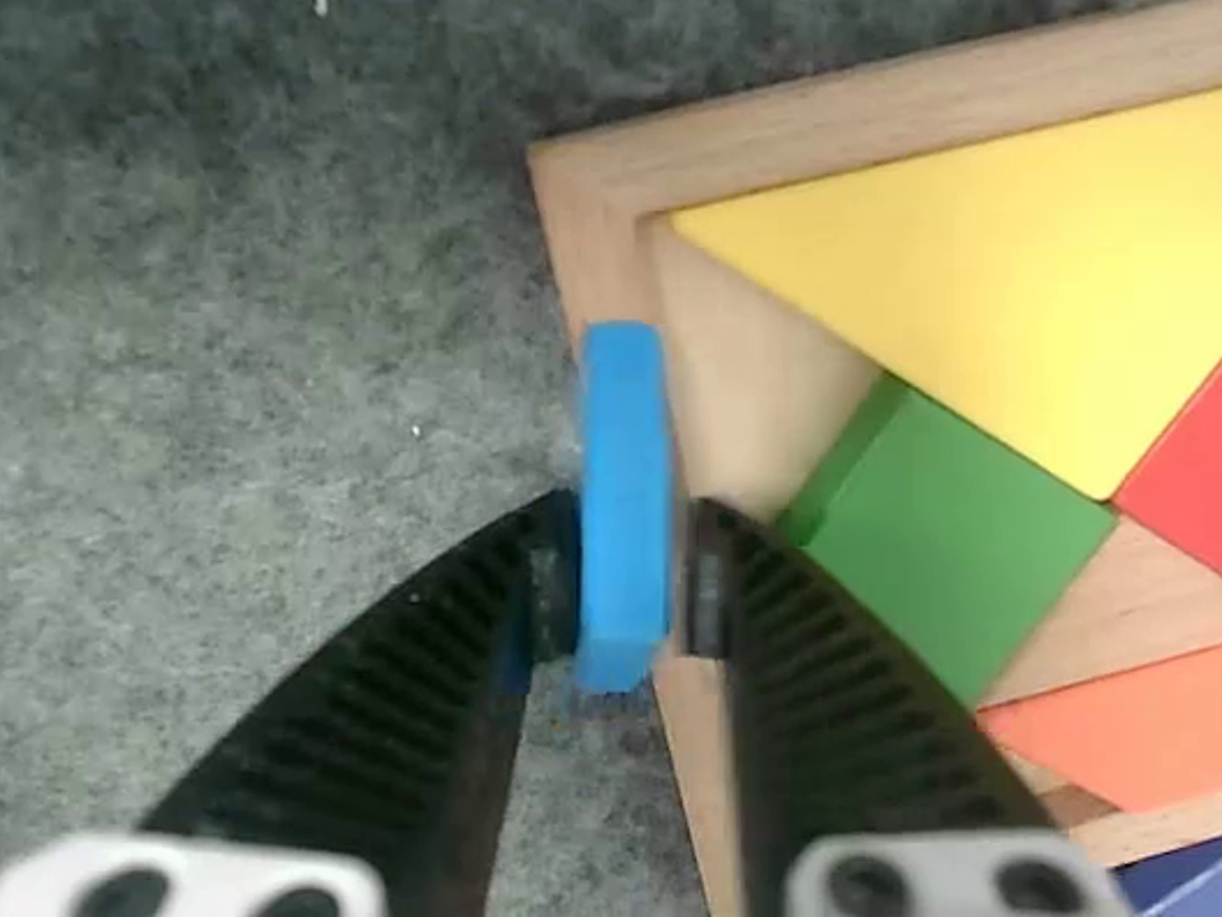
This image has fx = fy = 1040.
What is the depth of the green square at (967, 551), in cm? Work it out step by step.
True size: about 3.6 cm
Endpoints: (836, 449), (1046, 612)
Size in the image = sqrt((1046 - 836)^2 + (612 - 449)^2) = 266 px
Distance = focal length * true size / size in the image = 1040 * 3.6 / 266 = 14.1 cm
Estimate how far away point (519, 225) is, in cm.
12.2
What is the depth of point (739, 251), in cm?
11.9
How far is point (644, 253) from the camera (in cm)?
11.9
